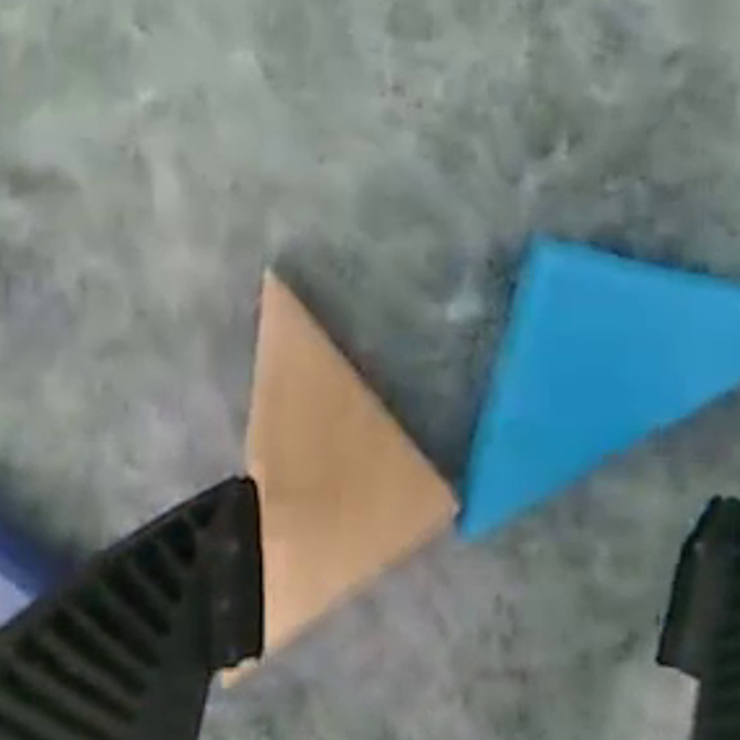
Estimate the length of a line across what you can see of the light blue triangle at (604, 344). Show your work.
Real size ≈ 2.6 cm
Edge pixels: (541, 236), (654, 429)
Size in the image = √((654 − 541)² + (429 − 236)²) = 224 px
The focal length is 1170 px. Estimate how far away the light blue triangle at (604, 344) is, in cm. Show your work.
Depth = focal length × real size / size in the image = 1170 × 2.6 / 224 = 13.6 cm
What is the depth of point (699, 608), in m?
0.11
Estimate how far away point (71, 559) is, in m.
0.14
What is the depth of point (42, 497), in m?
0.14
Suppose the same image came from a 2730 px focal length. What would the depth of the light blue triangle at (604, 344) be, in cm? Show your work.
Depth = focal length × real size / size in the image = 2730 × 2.6 / 224 = 31.7 cm
